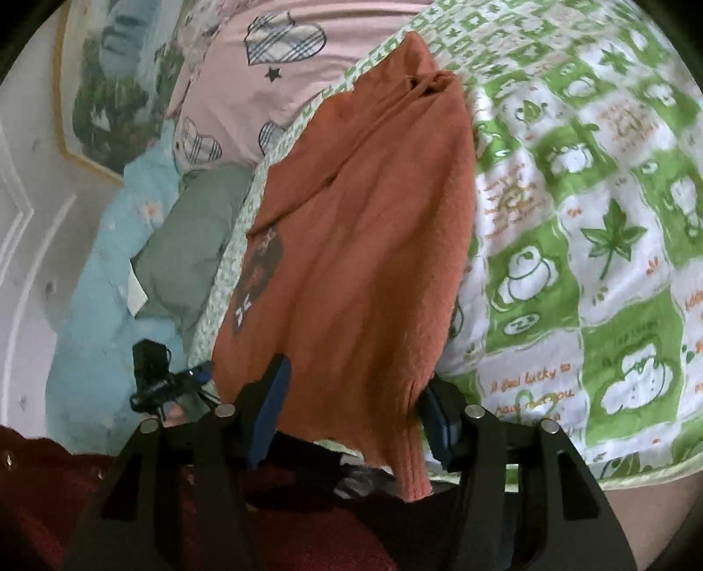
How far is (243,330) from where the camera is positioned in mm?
368

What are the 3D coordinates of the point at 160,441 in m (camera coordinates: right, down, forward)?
(-0.059, 0.047, 0.059)

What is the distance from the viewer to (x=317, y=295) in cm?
19.6

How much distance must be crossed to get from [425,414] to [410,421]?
1.1 cm

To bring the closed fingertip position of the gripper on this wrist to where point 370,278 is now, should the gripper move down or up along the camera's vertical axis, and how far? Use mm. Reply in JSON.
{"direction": "up", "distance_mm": 43}

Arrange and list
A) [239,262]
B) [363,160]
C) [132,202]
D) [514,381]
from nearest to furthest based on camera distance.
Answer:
[514,381] < [363,160] < [239,262] < [132,202]

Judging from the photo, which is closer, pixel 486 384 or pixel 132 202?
pixel 486 384

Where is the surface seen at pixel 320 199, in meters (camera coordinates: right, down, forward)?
(-0.037, -0.120, 0.345)

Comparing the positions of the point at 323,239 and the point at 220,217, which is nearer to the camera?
the point at 323,239

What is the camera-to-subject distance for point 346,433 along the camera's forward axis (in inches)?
5.36

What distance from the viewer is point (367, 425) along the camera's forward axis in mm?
119

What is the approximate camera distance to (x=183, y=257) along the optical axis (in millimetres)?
703

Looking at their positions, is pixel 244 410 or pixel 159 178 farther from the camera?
pixel 159 178

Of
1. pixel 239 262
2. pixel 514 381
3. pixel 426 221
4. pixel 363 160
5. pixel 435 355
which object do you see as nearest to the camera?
pixel 514 381

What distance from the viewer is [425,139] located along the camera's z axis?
166 mm

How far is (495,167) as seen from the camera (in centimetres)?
11.8

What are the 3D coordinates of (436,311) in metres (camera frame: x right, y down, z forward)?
(0.035, 0.008, 0.104)

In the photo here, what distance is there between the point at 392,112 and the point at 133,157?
64.82 inches

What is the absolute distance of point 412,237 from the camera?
0.143 m

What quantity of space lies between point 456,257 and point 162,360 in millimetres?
508

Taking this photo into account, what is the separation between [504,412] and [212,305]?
28.14 inches

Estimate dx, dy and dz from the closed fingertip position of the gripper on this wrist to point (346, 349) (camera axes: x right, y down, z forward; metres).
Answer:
(-0.002, -0.002, 0.025)

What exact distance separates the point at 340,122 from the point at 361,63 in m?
0.208

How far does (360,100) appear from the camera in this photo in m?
0.388

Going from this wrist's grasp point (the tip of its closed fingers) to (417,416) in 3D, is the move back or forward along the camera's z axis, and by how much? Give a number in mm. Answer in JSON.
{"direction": "back", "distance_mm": 32}

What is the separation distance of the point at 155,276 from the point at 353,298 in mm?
783

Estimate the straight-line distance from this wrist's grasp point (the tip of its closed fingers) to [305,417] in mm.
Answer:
78
